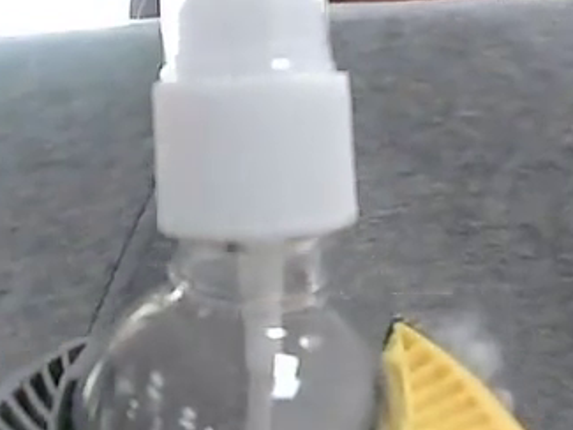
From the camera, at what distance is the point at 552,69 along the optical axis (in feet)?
0.865

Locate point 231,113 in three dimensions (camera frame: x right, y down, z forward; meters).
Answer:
(-0.006, -0.012, 0.094)

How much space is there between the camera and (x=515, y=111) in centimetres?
26.3

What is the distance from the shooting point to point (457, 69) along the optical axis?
10.15 inches

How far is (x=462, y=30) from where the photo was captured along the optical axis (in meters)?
0.257

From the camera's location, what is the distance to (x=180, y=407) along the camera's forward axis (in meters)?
0.098

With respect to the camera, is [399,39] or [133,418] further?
[399,39]

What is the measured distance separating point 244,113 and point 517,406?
0.215 metres

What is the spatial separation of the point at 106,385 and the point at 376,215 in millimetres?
173

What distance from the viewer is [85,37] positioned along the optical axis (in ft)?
0.846

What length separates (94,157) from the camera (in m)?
0.252

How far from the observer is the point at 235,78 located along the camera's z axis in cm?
9.4

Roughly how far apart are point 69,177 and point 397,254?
110mm

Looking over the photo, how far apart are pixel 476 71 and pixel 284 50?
17.6 centimetres

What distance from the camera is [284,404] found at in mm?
99

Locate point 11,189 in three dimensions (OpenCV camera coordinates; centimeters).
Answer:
(-8.8, -0.8, 24.8)

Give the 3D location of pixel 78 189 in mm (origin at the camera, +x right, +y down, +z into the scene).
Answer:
(-67, -8, 251)

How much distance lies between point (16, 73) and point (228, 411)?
0.188 metres

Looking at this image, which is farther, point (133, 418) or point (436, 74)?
point (436, 74)

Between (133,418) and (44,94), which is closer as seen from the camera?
(133,418)

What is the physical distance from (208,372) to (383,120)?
6.74 inches
